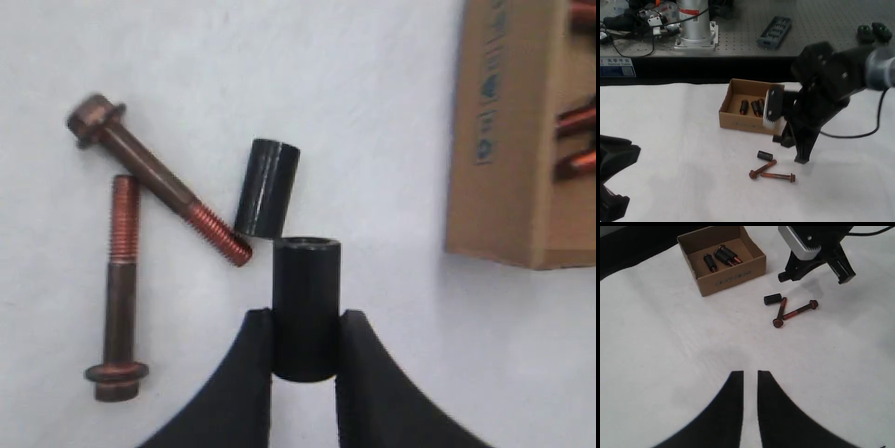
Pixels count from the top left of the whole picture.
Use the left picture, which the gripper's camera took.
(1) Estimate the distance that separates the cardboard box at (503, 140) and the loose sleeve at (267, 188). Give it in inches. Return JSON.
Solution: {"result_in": 3.2}
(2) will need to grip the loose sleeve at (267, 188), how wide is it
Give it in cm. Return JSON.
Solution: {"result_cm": 1.7}
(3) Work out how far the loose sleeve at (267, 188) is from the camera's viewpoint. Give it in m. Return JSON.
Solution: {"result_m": 0.160}
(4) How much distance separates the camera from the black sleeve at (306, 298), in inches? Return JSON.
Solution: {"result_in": 4.2}
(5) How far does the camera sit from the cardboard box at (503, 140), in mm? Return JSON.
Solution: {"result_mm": 154}
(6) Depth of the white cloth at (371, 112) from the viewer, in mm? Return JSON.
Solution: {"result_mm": 183}
